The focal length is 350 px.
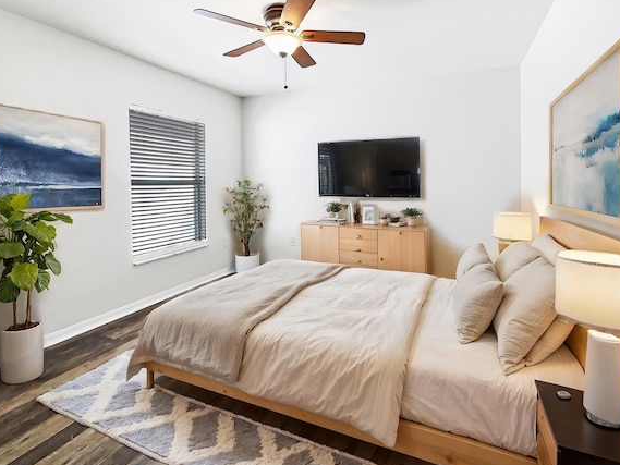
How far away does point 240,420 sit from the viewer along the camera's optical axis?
78.6 inches

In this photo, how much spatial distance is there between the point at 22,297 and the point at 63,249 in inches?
18.9

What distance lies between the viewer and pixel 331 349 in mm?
1707

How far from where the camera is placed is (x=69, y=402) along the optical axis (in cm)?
218

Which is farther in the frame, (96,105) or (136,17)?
(96,105)

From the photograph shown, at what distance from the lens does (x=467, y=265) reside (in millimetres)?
2364

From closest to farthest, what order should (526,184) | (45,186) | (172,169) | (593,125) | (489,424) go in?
(489,424) → (593,125) → (45,186) → (526,184) → (172,169)

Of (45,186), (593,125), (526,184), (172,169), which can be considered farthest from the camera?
(172,169)

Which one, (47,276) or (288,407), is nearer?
(288,407)

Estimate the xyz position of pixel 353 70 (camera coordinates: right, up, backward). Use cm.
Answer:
(49, 182, -401)

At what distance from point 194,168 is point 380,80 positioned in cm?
259

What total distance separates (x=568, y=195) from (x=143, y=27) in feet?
11.1

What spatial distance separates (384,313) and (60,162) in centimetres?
288

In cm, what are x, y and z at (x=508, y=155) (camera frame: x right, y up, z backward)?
(221, 86, -392)

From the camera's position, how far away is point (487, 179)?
13.2 ft

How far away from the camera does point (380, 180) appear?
4.47 meters

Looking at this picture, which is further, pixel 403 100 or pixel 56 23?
pixel 403 100

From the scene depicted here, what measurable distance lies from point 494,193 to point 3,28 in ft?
15.2

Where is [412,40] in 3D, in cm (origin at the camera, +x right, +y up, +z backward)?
(92, 172, -319)

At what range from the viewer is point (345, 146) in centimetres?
464

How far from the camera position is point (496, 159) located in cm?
397

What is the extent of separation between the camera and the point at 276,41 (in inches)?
97.0

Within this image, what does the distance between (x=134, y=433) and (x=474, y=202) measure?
3.87 m
